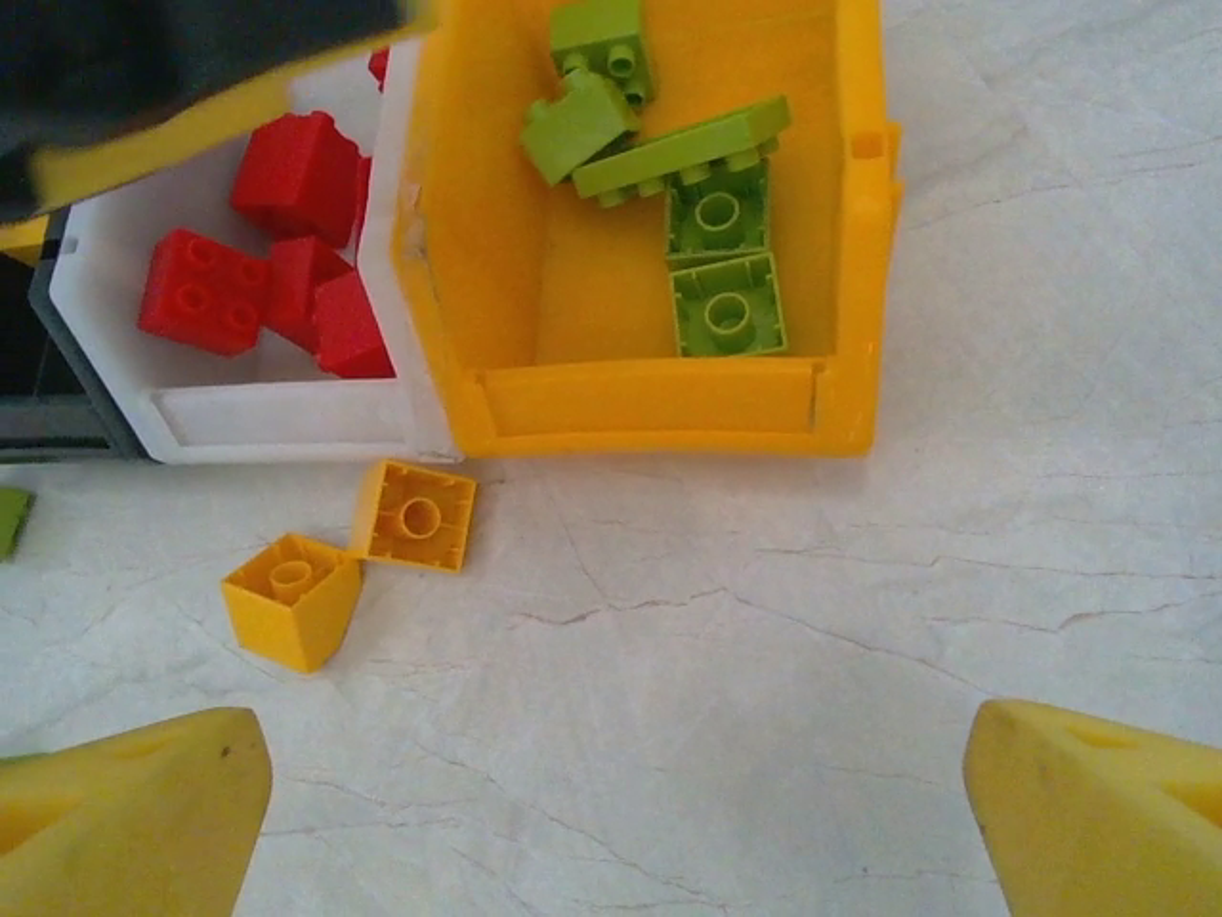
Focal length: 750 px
> how wide would u say the lime green lego seen at (x=732, y=142) is
Tell me briefly.
Around 1.7 cm, I'd say.
> how long is the lime green lego seen at (x=732, y=142)
Tell me briefly.
close to 6.8 cm
> What's the straight distance from the orange container seen at (x=537, y=287) over to the lime green brick seen at (x=566, y=132)? Tell me briefly.
~5.1 cm
